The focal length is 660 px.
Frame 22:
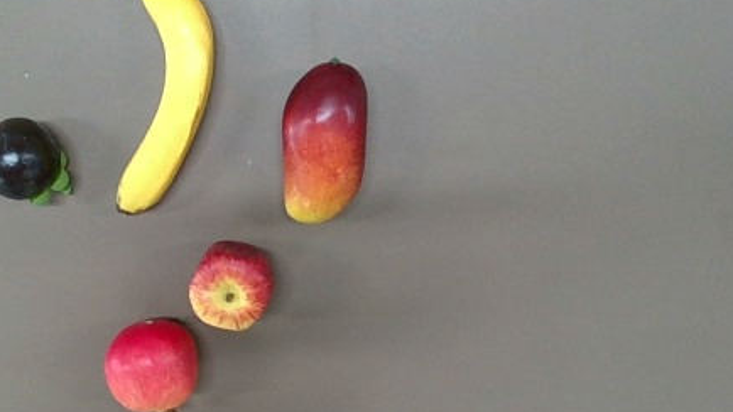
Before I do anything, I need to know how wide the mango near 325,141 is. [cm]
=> roughly 6.1 centimeters
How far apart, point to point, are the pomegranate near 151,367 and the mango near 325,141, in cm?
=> 22.6 centimeters or so.
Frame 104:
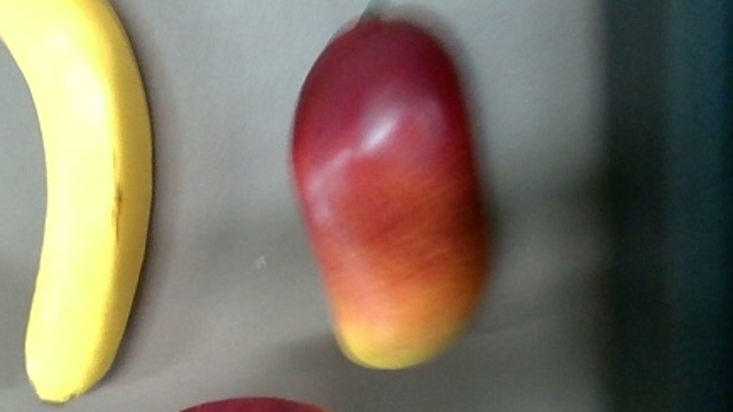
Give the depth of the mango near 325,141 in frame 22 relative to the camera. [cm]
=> Its depth is about 47.1 centimeters.
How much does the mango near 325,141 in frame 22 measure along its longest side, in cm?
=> 11.5 centimeters end to end.
